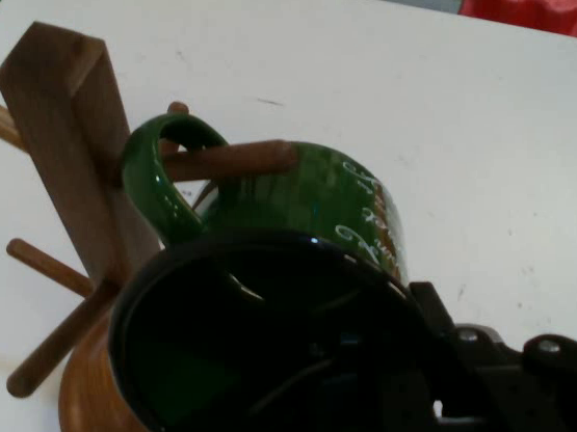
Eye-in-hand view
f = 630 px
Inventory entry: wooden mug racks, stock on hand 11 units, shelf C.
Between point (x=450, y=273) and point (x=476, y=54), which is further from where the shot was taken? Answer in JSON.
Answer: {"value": "point (x=476, y=54)"}
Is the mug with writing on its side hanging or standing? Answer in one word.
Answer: Hanging
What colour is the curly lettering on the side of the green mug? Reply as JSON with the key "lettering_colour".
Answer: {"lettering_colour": "white"}
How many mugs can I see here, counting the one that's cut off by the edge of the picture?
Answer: There are two mugs in view.
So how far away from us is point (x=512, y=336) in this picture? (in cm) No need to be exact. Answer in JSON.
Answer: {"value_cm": 47}
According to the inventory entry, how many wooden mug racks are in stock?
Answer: The entry lists 11 units of wooden mug racks in stock.
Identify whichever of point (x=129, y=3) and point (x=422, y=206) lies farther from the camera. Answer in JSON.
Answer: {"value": "point (x=129, y=3)"}
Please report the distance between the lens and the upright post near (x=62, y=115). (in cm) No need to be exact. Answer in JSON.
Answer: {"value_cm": 16}
